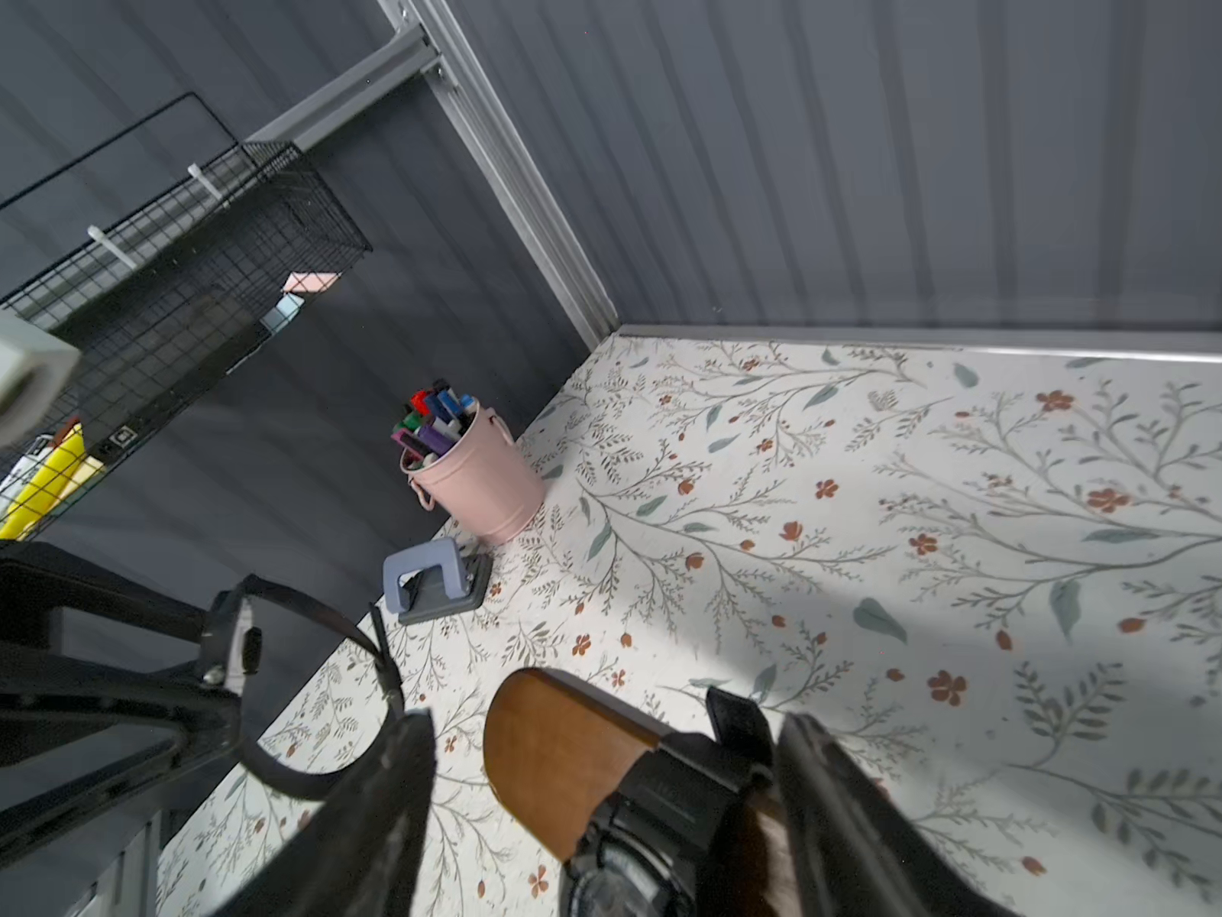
Query: If the true camera distance of the black watch located at (641, 867) were mistakenly recorded as the distance of the grey hole punch located at (447, 584), would the recorded value for the grey hole punch located at (447, 584) be too high or too low?
Result: too low
Query: Suppose a caption reads 'the black watch located at (641, 867) appears on the right side of the grey hole punch located at (447, 584)'. Is the caption in error?
Result: no
Query: Suppose the grey hole punch located at (447, 584) stays put and the black watch located at (641, 867) is blown away from it. Would the black watch located at (641, 867) drift to the right in the photo?
Result: yes
